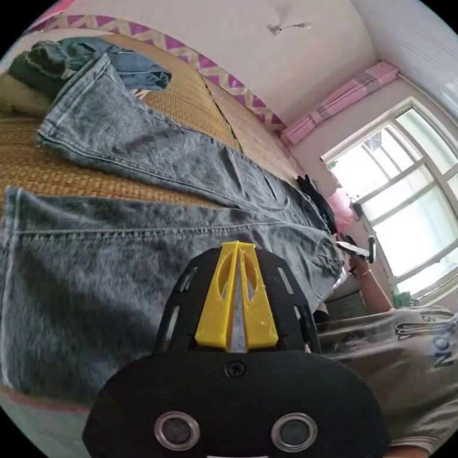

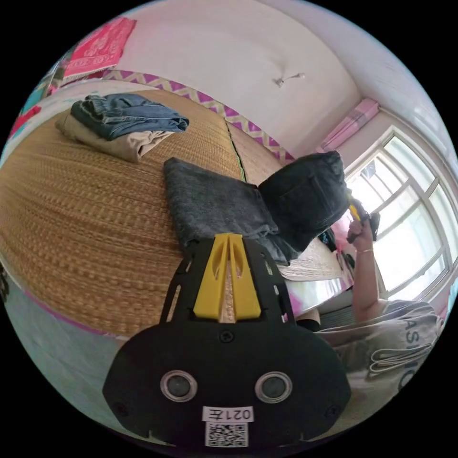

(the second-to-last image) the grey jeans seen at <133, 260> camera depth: 21.6 cm
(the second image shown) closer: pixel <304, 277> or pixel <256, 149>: pixel <304, 277>
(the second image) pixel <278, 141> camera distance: 252.8 cm
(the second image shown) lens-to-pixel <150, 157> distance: 41.0 cm
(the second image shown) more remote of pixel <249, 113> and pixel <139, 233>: pixel <249, 113>
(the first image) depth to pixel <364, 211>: 217.8 cm
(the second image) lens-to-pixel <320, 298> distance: 63.1 cm
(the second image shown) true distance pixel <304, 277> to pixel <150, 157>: 89.3 cm
